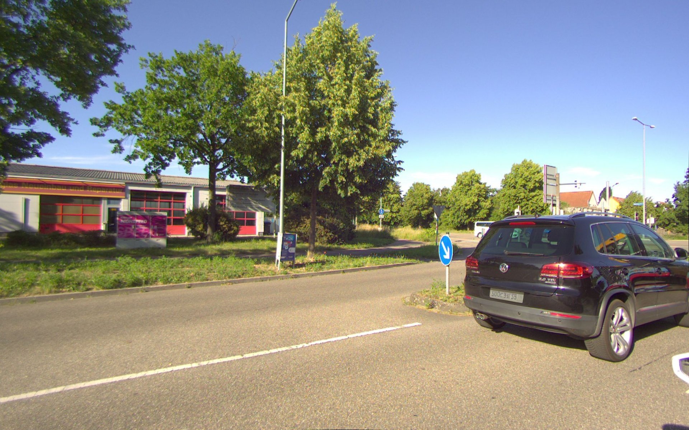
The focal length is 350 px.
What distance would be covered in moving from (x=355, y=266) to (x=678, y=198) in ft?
253

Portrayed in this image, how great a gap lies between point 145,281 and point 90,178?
2180 cm

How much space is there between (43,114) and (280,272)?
778cm

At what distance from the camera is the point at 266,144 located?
12677 mm

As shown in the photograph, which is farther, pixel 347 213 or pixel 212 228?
pixel 347 213

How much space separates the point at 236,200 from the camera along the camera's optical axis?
2234 centimetres

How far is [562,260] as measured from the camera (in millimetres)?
3923

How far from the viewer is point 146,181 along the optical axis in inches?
1086

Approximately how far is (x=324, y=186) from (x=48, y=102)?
8624 millimetres

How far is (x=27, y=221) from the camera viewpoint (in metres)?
23.8

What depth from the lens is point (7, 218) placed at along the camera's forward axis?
23.2 metres

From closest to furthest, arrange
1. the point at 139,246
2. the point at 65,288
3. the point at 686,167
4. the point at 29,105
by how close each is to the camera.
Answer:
the point at 65,288
the point at 29,105
the point at 139,246
the point at 686,167

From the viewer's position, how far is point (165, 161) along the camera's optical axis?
20868 mm

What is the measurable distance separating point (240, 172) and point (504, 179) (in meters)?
55.3

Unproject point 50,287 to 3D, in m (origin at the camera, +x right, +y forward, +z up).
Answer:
(-6.54, 7.78, -1.49)

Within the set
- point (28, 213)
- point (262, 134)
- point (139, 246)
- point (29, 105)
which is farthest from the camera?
point (28, 213)

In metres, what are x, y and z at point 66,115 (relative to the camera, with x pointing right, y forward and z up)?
(-7.56, 9.53, 2.65)

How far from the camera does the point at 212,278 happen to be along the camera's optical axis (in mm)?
9607

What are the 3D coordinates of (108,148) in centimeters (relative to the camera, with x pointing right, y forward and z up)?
(-1103, 1634, 310)

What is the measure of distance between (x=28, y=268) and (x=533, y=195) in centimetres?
6396

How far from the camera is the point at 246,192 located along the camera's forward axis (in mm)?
22653

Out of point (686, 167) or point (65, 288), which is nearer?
point (65, 288)
